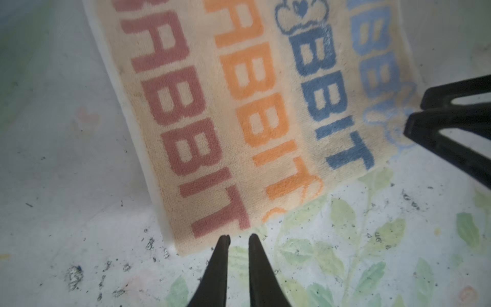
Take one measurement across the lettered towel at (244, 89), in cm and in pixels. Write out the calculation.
Physical span ≈ 26.5 cm
Endpoints: (129, 129), (401, 35)
Span in the image = sqrt((401 - 129)^2 + (129 - 35)^2) = 288 px
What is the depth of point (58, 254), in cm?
13.0
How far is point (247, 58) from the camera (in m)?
0.137
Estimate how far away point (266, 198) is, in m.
0.149
